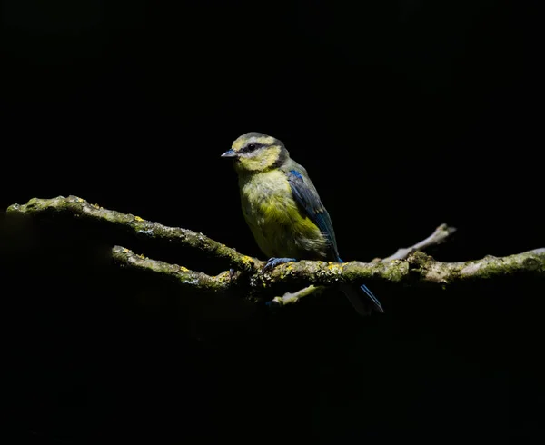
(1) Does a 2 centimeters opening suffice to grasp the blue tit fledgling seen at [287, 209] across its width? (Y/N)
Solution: N.
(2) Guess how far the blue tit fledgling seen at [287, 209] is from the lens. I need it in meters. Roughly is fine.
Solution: It's about 0.40 meters away.
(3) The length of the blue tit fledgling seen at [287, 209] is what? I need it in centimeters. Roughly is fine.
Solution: around 11 centimeters
